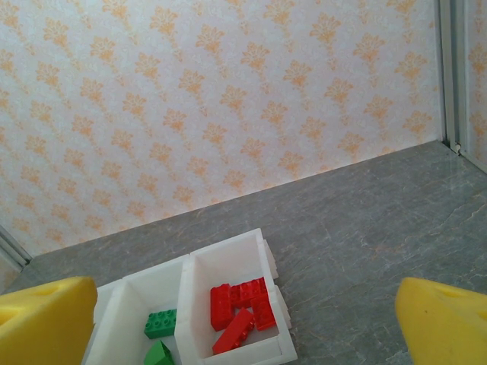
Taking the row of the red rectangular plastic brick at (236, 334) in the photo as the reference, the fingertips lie above it.
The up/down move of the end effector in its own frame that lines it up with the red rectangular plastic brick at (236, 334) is 27 cm down.
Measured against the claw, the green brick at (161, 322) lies left.
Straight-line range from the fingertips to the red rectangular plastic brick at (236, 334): 33 cm.
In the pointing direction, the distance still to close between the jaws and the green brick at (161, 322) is 24 cm.
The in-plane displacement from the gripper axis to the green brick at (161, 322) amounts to 13 cm left and 32 cm down.
